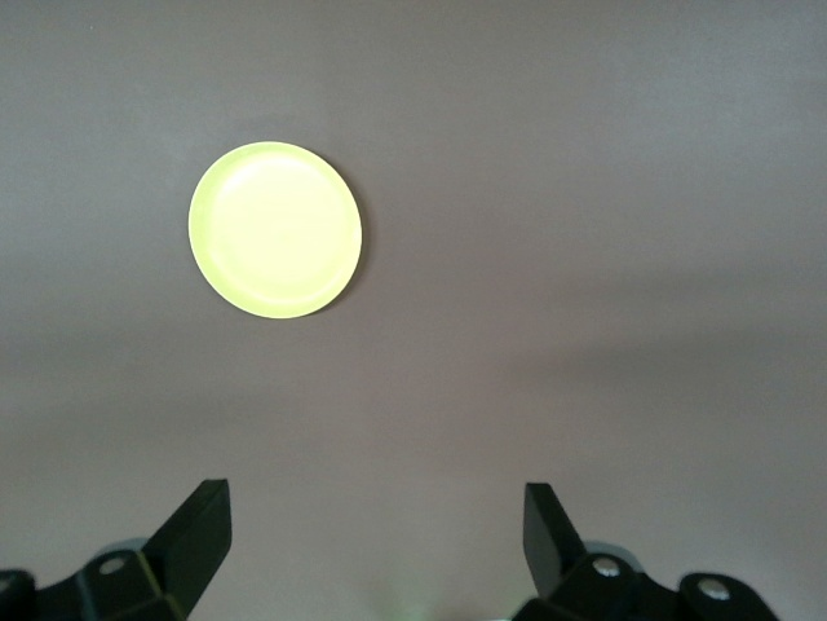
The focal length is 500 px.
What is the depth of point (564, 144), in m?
0.516
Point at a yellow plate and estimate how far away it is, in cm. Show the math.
Pixel: (274, 214)
Endpoints: (275, 142), (275, 317)
Apparent span = 317 - 142 = 175 px
Physical span ~ 18.7 cm
Distance = focal length * physical span / apparent span = 500 * 18.7 / 175 = 53.4 cm
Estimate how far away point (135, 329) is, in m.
0.583
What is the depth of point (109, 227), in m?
0.557
